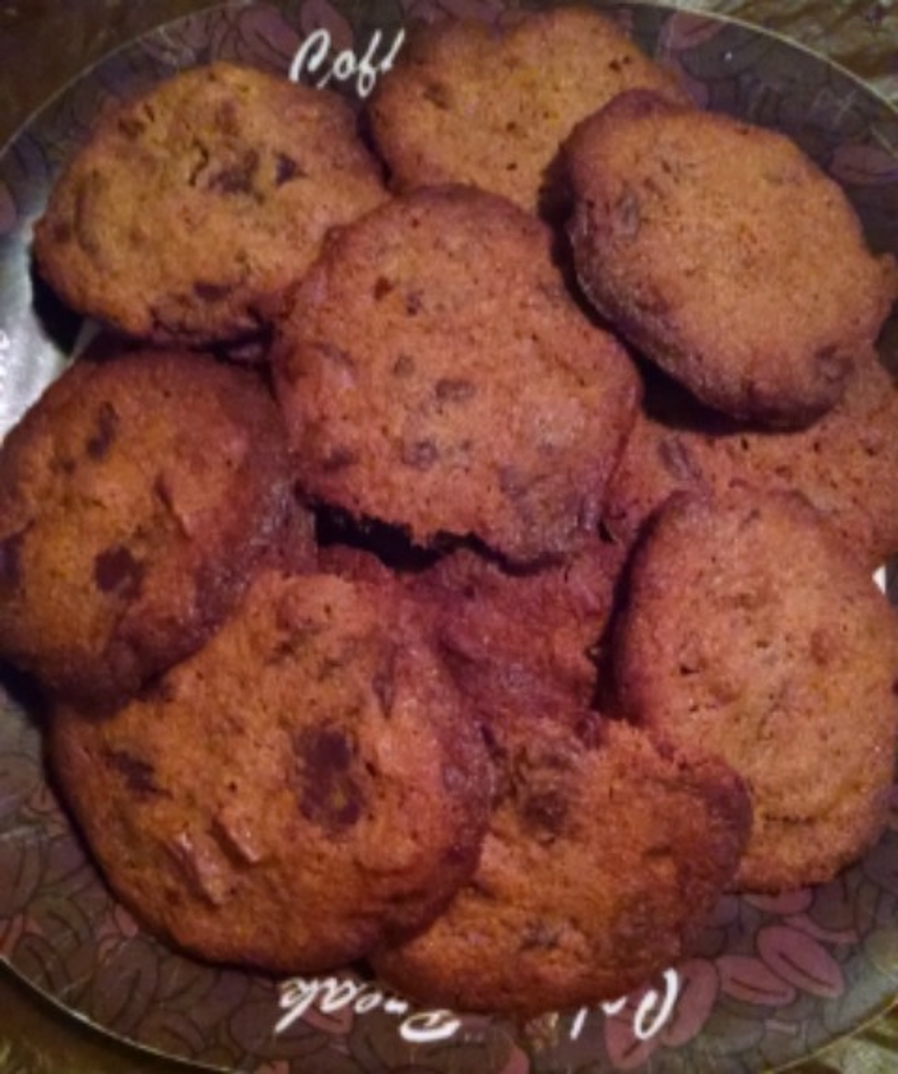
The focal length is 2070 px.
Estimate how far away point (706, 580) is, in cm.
35.9
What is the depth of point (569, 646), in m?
0.36
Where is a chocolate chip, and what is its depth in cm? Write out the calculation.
Location: (326, 779)
Endpoints: (315, 728), (339, 829)
Apparent size = sqrt((339 - 315)^2 + (829 - 728)^2) = 104 px
True size: about 1.7 cm
Distance = focal length * true size / apparent size = 2070 * 1.7 / 104 = 33.8 cm
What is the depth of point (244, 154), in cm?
37.4
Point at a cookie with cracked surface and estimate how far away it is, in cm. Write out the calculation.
Location: (287, 783)
Endpoints: (92, 846), (470, 719)
Apparent size = sqrt((470 - 92)^2 + (846 - 719)^2) = 399 px
True size: about 6.7 cm
Distance = focal length * true size / apparent size = 2070 * 6.7 / 399 = 34.8 cm
